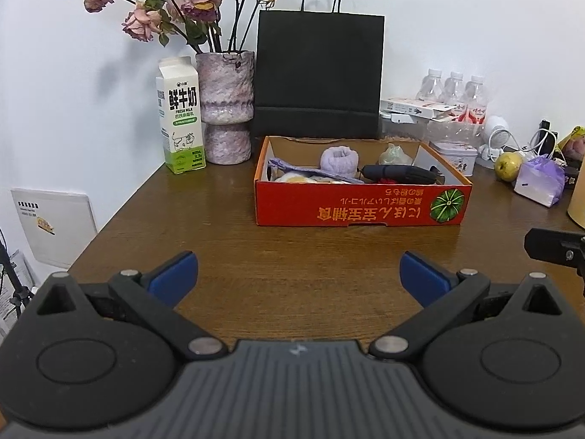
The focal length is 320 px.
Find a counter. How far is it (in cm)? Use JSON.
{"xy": [224, 232], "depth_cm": 43.9}
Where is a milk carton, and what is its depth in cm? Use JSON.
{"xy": [181, 122], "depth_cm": 59.4}
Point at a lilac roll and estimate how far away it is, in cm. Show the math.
Pixel: (340, 160)
Opposite edges: (321, 155), (357, 165)
Span in the image = √((357 - 321)² + (165 - 155)²) = 37 px
True span ≈ 7.1 cm
Distance from the camera = focal length · true span / span in the image = 320 · 7.1 / 37 = 61.4 cm
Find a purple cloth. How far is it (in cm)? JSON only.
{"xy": [289, 167], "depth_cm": 51.6}
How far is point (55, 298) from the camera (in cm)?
6.9
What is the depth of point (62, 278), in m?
0.074
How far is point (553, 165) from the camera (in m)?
0.540
